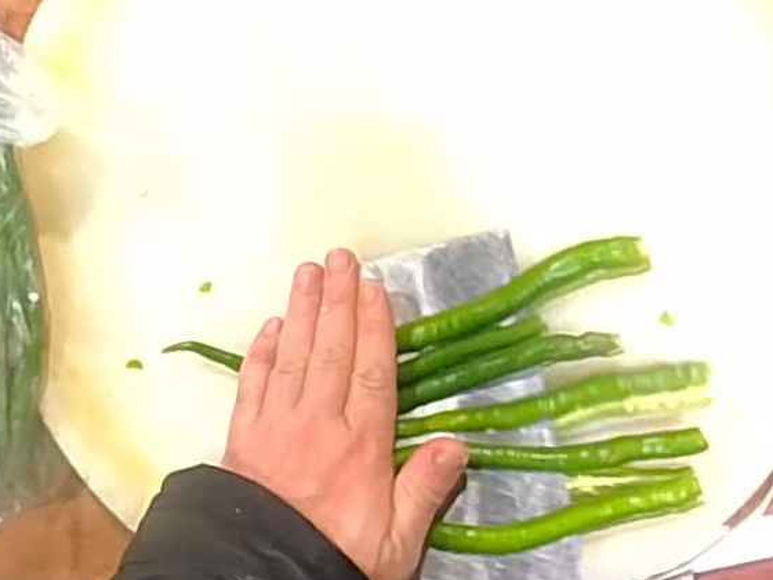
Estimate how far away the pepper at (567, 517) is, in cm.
39.2
